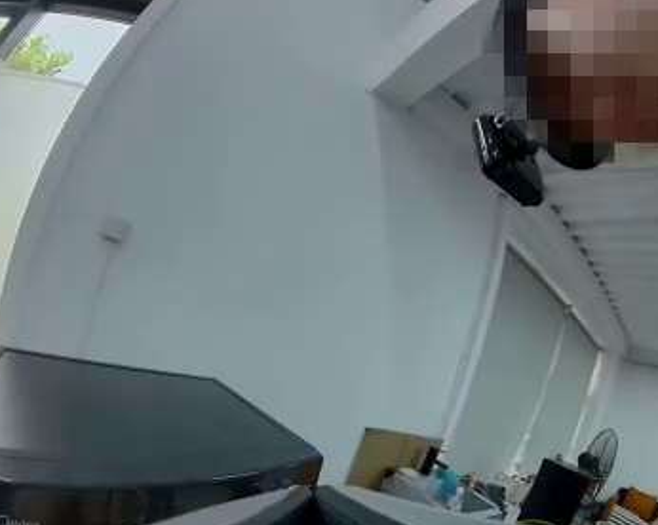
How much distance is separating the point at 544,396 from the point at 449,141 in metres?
2.84

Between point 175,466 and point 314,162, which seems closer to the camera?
point 175,466

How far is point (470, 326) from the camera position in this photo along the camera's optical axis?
1.74 meters

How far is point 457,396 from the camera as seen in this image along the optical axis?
1601mm

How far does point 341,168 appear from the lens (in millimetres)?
1411

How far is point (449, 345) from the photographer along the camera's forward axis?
64.35 inches

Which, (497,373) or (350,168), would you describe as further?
(497,373)

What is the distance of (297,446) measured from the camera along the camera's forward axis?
0.48 metres

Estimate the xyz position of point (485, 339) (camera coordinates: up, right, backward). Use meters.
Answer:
(-0.537, 1.220, -2.024)

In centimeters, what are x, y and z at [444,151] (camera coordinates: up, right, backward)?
(70.3, 69.7, -175.4)

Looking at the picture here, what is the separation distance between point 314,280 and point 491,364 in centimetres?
173.5

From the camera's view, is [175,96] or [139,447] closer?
[139,447]

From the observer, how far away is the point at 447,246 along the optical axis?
168.3cm

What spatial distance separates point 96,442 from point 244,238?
96.8cm

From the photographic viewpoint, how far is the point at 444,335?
1.61 m

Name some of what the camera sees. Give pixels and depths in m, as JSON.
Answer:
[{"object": "machine", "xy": [96, 446], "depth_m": 0.253}]

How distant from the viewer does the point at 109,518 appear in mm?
179

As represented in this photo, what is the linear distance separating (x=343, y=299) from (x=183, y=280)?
2.314 ft
